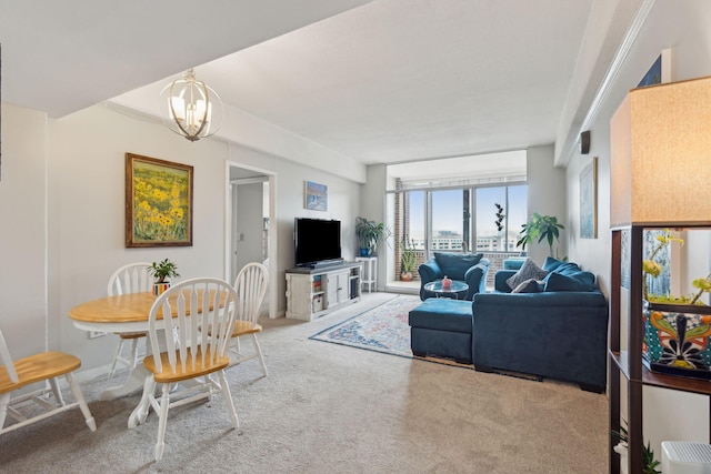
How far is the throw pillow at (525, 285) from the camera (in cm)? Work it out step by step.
Edge pixels: (511, 291), (541, 288)
Physical size: about 26.7 cm
Apparent size = sqrt((541 - 511)^2 + (291 - 288)^2) = 30 px
Focal length: about 340 px
Depth = focal length * physical size / apparent size = 340 * 26.7 / 30 = 302.6 cm
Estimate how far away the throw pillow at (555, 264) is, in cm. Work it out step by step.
Edge pixels: (546, 257), (564, 263)
Physical size: about 25.2 cm
Apparent size = sqrt((564 - 546)^2 + (263 - 257)^2) = 19 px
Depth = focal length * physical size / apparent size = 340 * 25.2 / 19 = 450.9 cm
